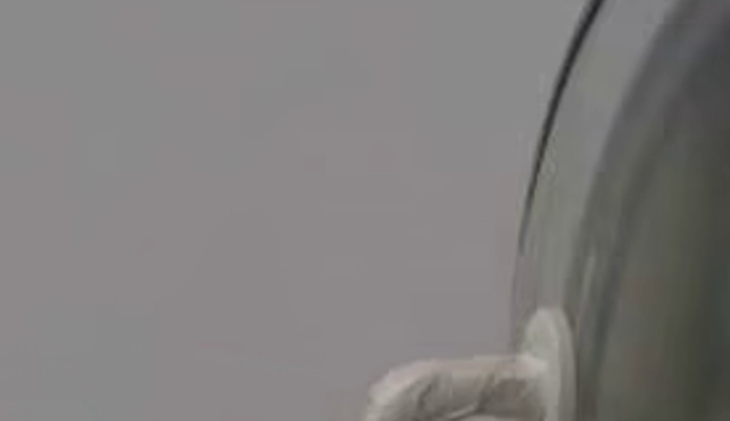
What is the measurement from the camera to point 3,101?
490 millimetres

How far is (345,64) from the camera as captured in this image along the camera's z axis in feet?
1.686

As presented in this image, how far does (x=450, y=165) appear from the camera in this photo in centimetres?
50.8

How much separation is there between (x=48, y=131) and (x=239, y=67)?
0.113 m

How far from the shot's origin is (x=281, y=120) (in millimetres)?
504

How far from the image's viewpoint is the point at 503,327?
19.53 inches

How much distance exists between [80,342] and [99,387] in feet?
0.088

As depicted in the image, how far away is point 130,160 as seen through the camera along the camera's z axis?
49.1 centimetres

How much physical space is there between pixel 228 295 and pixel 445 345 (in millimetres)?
125

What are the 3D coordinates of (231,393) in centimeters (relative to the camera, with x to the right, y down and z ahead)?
(-7.4, 10.1, 47.1)

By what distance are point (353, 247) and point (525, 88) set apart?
0.450 ft

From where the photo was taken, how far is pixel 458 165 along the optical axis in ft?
1.670

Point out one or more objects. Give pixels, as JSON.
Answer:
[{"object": "glass lid", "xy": [644, 231]}]

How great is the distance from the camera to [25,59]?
496 mm

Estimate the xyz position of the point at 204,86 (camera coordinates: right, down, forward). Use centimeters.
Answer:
(-9.2, -6.9, 50.4)
